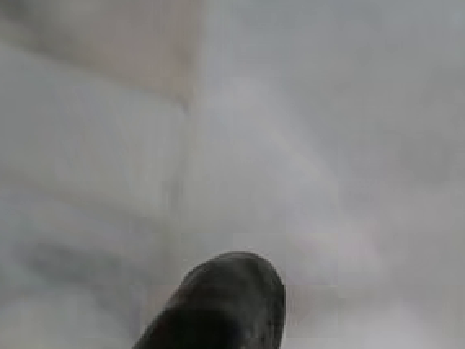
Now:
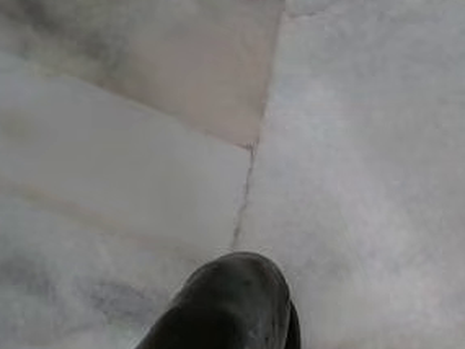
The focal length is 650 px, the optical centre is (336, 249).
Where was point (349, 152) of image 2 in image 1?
[282, 104]
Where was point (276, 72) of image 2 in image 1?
[204, 28]
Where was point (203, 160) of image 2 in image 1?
[136, 119]
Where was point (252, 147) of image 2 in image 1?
[185, 105]
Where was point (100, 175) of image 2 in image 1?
[32, 139]
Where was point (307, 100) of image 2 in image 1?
[237, 54]
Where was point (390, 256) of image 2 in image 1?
[328, 204]
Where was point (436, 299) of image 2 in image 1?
[376, 243]
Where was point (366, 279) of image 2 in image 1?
[306, 228]
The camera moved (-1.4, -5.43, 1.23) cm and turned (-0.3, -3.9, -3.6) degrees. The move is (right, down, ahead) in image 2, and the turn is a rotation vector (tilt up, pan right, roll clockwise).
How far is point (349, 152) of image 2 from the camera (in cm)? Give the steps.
In image 1: (282, 104)
Lens distortion: small
Corrected for the turn = (282, 104) rotated by (0.3, 3.9, 3.6) degrees = (336, 99)
Shift in y = 99 - 152 = -53 px
Pixels from centre = 99 - 249 = -150 px
Depth = (focal length × move down - pixels from centre × move ahead) / shift = (650 × (-5.43) - (-150) × 1.23) / (-53) = (-3529.5 - (-184.5)) / (-53) = -3345 / (-53) = 63.1 cm
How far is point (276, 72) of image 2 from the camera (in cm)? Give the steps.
In image 1: (204, 28)
Lens distortion: small
Corrected for the turn = (204, 28) rotated by (0.3, 3.9, 3.6) degrees = (263, 20)
Shift in y = 20 - 72 = -52 px
Pixels from centre = 20 - 249 = -229 px
Depth = (focal length × move down - pixels from centre × move ahead) / shift = (650 × (-5.43) - (-229) × 1.23) / (-52) = (-3529.5 - (-281.67)) / (-52) = -3247.83 / (-52) = 62.5 cm
